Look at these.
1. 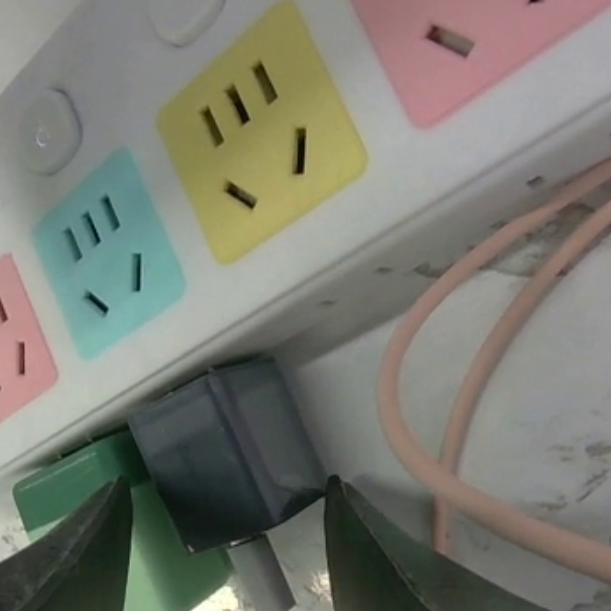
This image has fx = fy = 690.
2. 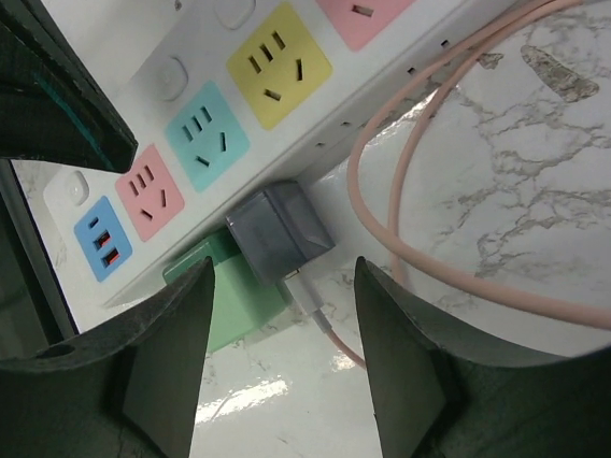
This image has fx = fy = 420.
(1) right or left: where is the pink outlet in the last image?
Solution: Left.
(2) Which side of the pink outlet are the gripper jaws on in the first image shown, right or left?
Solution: Left.
